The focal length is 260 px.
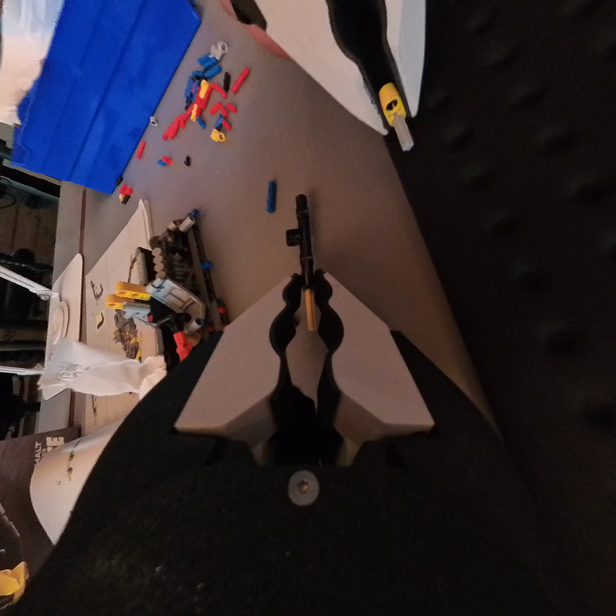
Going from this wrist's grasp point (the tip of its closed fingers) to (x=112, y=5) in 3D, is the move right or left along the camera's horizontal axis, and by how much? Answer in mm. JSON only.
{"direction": "left", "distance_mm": 197}

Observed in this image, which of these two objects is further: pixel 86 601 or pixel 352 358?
pixel 352 358

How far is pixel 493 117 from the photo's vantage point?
102 mm

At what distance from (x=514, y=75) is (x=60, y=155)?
47.2 centimetres

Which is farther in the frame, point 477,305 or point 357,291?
point 357,291

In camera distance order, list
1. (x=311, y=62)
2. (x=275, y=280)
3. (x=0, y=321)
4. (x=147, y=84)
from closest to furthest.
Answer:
(x=311, y=62) → (x=275, y=280) → (x=147, y=84) → (x=0, y=321)

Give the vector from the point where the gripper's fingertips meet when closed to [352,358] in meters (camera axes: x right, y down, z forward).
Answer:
(0.014, 0.031, -0.068)

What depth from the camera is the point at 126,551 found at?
0.137 ft

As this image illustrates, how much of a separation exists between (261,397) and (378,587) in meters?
0.044

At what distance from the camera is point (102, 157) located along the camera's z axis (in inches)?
14.06

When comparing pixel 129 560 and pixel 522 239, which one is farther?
pixel 522 239

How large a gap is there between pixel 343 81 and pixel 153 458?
14.7 cm

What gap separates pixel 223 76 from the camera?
261 millimetres

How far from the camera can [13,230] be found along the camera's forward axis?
274.4cm

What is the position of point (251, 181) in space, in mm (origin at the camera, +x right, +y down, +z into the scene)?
(-47, -105, 214)

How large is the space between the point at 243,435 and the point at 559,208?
0.122m

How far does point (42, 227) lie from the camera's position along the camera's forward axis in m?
2.997

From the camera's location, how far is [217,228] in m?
0.233

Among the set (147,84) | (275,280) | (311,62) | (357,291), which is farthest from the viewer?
(147,84)

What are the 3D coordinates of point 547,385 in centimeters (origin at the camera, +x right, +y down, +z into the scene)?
(7.7, 2.5, 8.3)

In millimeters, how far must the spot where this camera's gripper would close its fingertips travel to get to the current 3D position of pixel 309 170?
86

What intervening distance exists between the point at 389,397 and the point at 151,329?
26.8 centimetres

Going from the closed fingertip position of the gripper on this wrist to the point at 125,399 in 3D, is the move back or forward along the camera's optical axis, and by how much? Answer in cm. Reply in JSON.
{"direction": "forward", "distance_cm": 11.9}

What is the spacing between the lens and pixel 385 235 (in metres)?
0.143

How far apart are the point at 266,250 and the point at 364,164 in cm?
8.7

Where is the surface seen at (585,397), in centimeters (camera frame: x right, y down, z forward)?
(8.4, 2.7, 7.8)

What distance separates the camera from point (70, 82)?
286 millimetres
